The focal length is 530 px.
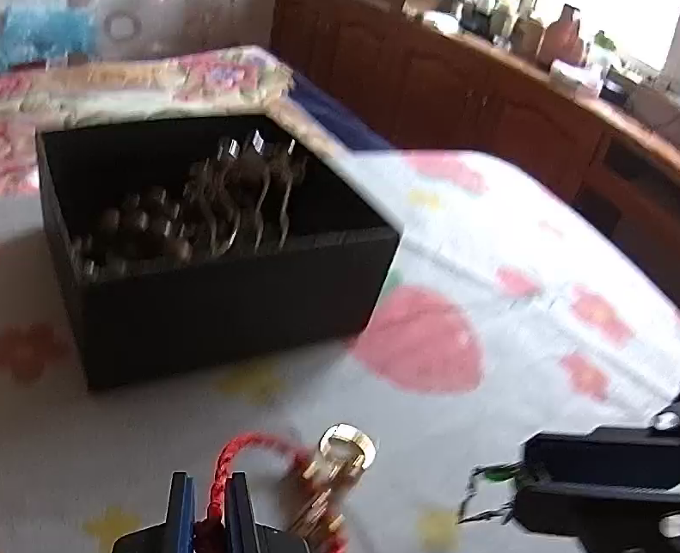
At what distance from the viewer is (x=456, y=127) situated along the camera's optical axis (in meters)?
1.564

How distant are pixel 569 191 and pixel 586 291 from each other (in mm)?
1096

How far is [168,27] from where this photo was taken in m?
1.863

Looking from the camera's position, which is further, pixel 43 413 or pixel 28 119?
pixel 28 119

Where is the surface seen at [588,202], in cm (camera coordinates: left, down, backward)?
(-66.2, -21.0, -128.0)

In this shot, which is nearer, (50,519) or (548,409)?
(50,519)

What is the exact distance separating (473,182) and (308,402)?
289mm

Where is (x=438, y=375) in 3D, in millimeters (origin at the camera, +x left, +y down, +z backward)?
(-45, 43, -236)

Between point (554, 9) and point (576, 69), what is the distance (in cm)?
59.9

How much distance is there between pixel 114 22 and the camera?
5.697 ft

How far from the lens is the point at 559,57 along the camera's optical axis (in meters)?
1.452

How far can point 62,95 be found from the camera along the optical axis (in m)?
1.058

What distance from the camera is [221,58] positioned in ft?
4.390

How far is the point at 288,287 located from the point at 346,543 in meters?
0.093

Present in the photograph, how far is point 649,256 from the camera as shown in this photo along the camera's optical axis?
117.2 cm

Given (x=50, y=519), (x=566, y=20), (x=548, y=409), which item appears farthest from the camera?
(x=566, y=20)

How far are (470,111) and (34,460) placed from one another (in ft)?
5.113

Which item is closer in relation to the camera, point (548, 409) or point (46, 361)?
point (46, 361)

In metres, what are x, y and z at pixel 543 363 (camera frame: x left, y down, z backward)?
(-0.111, 0.042, -0.267)

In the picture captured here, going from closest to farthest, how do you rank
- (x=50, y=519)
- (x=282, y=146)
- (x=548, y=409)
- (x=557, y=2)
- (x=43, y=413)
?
(x=50, y=519)
(x=43, y=413)
(x=548, y=409)
(x=282, y=146)
(x=557, y=2)

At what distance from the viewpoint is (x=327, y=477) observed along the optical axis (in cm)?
17.5

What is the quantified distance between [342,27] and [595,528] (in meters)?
1.992

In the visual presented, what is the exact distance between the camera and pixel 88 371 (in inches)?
6.61
